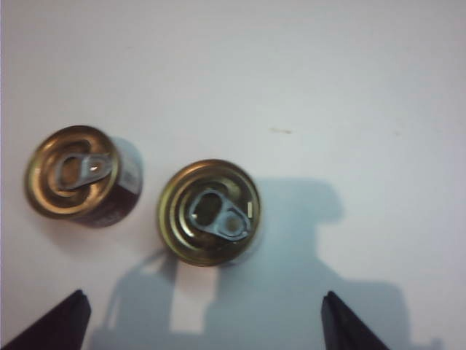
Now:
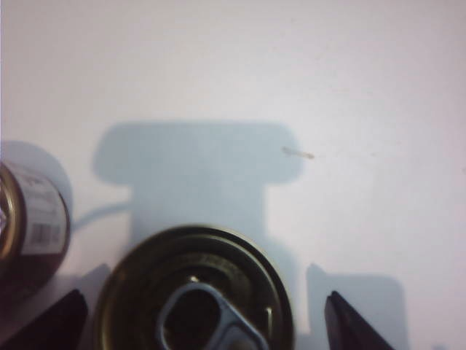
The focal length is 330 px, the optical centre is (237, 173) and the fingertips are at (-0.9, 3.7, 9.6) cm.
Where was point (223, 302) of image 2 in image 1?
[224, 198]
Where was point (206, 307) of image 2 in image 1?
[215, 202]
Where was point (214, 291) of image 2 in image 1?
[219, 193]
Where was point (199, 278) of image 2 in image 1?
[211, 188]
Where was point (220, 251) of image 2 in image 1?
[223, 174]
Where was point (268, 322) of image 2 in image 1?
[248, 208]
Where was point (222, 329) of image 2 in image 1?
[223, 212]
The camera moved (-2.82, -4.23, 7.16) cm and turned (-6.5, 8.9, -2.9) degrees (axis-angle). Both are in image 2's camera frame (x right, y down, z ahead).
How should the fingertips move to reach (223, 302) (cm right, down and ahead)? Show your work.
Match in image 1: (224, 198)
Lens distortion: small
With the camera's turn undone = (224, 198) rotated by (6.5, -8.9, 2.9) degrees = (172, 159)
Shift in y = 159 - 302 = -143 px
Pixels from centre = 159 - 173 = -14 px
Depth = (focal length * move down - pixels from centre * move ahead) / shift = (330 * (-4.23) - (-14) * 7.16) / (-143) = (-1395.9 - (-100.24)) / (-143) = -1295.66 / (-143) = 9.1 cm
Right of the camera = (x - centre x) * depth / focal length = (223 - 237) * 9.1 / 330 = -0.4 cm
Down from the camera = (y - centre y) * depth / focal length = (302 - 173) * 9.1 / 330 = 3.6 cm
From the fingertips = (right, down, depth) - fingertips = (-0.4, 3.6, 9.1) - (-0.9, 3.7, 9.6) = (0.5, -0.1, -0.5) cm
Between the fingers? yes
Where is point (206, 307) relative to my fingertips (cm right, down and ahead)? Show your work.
Match in image 1: (215, 202)
Lens distortion: small
With the camera's turn undone = (215, 202) rotated by (6.5, -8.9, 2.9) degrees = (162, 162)
Shift in y = 162 - 307 = -145 px
Pixels from centre = 162 - 173 = -11 px
Depth = (focal length * move down - pixels from centre * move ahead) / shift = (330 * (-4.23) - (-11) * 7.16) / (-145) = (-1395.9 - (-78.76)) / (-145) = -1317.14 / (-145) = 9.1 cm
Right of the camera = (x - centre x) * depth / focal length = (206 - 237) * 9.1 / 330 = -0.9 cm
Down from the camera = (y - centre y) * depth / focal length = (307 - 173) * 9.1 / 330 = 3.7 cm
From the fingertips = (right, down, depth) - fingertips = (-0.9, 3.7, 9.1) - (-0.9, 3.7, 9.6) = (0.0, 0.0, -0.5) cm
Between the fingers? yes
